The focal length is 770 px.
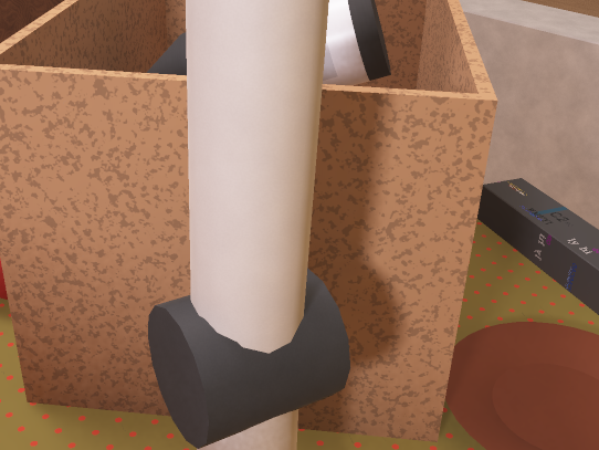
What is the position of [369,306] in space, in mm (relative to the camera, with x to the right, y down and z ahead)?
(39, 45, 426)

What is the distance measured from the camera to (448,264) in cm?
40.9

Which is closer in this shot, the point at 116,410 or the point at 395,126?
the point at 395,126

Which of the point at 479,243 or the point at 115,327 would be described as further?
the point at 479,243

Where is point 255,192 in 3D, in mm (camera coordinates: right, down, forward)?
(-16, -11, 273)

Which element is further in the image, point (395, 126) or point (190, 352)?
point (395, 126)

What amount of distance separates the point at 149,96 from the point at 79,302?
0.138 m

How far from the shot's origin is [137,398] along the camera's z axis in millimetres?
476

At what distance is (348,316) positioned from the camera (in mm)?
431

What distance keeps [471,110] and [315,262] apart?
11.5cm

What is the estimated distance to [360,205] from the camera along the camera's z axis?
0.396 m

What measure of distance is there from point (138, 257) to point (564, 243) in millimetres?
358

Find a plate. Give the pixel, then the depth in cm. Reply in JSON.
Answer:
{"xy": [550, 403], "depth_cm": 50.0}

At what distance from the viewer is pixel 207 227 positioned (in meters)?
0.288

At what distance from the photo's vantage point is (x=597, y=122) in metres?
1.866

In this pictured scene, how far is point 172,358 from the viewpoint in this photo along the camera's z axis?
325 mm

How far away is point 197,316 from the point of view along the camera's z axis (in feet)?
1.026

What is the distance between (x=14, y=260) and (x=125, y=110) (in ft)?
0.391
